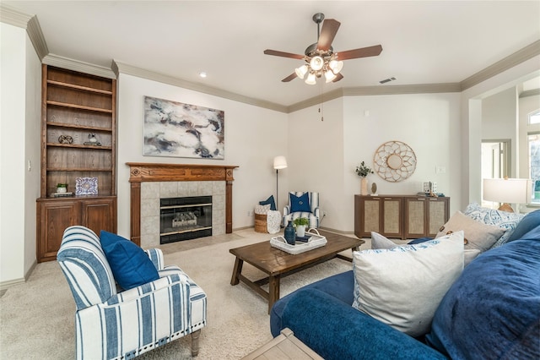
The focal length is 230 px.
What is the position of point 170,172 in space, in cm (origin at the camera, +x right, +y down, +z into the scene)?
(-175, -13, 400)

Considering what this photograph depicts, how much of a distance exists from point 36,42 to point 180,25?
6.16 ft

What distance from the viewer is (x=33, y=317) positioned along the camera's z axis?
1918mm

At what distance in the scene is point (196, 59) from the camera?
3479mm

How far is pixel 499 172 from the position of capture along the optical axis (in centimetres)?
520

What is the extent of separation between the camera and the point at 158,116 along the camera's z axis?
3947 millimetres

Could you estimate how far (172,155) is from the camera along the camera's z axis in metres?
4.14

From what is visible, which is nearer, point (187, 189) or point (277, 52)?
point (277, 52)

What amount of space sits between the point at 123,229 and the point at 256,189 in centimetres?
267

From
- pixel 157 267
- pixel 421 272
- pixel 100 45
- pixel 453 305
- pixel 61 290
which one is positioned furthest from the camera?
pixel 100 45

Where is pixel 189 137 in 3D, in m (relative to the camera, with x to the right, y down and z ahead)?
(-1.52, -0.80, 4.30)

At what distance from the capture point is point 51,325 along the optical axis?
5.94ft

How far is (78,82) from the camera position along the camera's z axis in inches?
146

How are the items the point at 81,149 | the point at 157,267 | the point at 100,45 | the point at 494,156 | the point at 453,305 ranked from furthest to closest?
the point at 494,156, the point at 81,149, the point at 100,45, the point at 157,267, the point at 453,305

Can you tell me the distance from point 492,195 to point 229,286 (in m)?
3.42

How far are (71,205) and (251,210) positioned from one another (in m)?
3.12

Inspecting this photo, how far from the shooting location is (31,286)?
95.6 inches

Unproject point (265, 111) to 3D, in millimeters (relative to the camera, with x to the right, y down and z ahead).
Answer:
(-110, -1613, 5430)

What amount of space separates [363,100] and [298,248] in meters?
3.56

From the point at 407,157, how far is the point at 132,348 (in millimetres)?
4846

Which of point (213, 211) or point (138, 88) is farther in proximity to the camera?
point (213, 211)

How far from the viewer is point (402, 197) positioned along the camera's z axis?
162 inches

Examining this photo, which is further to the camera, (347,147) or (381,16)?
(347,147)
